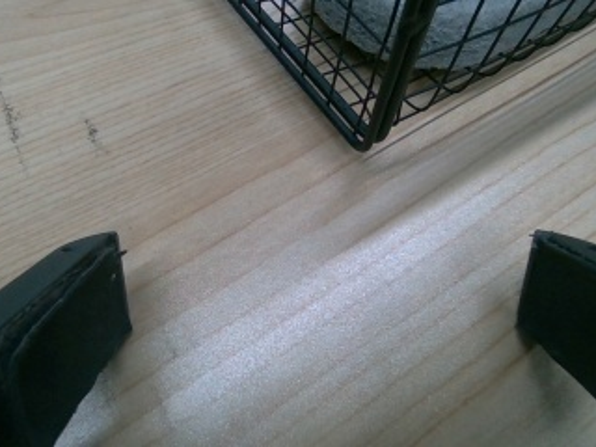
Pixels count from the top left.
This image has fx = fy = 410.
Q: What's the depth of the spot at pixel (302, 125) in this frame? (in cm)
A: 12.3 cm.
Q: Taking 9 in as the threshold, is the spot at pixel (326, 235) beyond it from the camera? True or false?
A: False.
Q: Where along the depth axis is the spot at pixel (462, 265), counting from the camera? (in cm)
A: 10.4 cm.
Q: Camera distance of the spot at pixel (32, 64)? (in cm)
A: 13.0 cm.
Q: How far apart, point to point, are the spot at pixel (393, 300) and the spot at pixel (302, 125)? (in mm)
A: 58 mm.
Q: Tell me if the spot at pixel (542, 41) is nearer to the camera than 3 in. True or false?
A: False.
